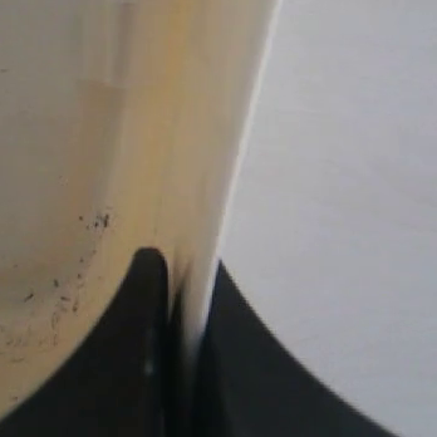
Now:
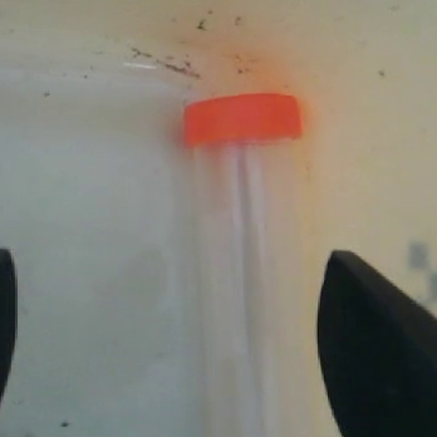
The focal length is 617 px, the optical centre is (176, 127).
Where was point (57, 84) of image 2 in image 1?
out of view
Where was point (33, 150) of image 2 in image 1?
out of view
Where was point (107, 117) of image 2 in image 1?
out of view
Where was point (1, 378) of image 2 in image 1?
on the gripper
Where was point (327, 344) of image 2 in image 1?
on the gripper
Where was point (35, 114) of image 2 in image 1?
out of view
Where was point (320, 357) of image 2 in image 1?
on the gripper
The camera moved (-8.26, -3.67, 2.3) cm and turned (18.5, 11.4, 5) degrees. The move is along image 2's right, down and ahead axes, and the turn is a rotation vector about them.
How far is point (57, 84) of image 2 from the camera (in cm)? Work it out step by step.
In image 1: out of view, so can't triangulate
Estimated depth ≈ 19.1 cm
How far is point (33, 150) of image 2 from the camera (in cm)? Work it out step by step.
In image 1: out of view, so can't triangulate
Estimated depth ≈ 18.6 cm
